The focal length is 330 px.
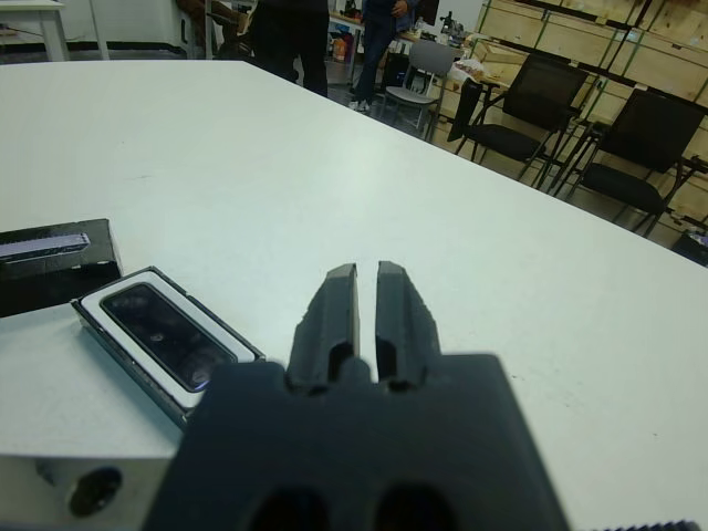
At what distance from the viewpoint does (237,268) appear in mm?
265

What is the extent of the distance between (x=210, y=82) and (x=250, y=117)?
193 millimetres

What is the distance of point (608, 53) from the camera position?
1816 mm

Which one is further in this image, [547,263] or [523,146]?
[523,146]

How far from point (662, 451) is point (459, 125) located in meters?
2.232

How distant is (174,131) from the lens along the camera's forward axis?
43.5 centimetres

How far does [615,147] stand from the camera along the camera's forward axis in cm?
177.8

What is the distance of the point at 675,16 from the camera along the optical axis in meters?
1.556

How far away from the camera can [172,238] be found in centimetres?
27.6

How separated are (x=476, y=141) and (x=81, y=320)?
2128mm

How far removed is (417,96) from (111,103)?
2.232 metres

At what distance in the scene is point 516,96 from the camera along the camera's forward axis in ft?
6.736

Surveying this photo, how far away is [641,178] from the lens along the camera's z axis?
1812 millimetres

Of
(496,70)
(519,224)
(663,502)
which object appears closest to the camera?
(663,502)

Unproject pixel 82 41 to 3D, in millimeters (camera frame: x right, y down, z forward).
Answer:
(-2422, -2077, 2689)

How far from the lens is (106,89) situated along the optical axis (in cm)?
50.0

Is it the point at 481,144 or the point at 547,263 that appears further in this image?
the point at 481,144

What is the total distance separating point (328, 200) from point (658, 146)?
2098 mm

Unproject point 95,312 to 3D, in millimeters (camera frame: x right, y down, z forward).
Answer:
(-146, 15, 176)

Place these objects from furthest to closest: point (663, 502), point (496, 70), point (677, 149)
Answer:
1. point (496, 70)
2. point (677, 149)
3. point (663, 502)

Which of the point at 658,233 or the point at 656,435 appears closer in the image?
the point at 656,435

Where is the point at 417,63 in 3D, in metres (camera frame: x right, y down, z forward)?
(0.379, -1.599, 2.376)

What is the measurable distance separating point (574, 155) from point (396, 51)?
5.271 ft
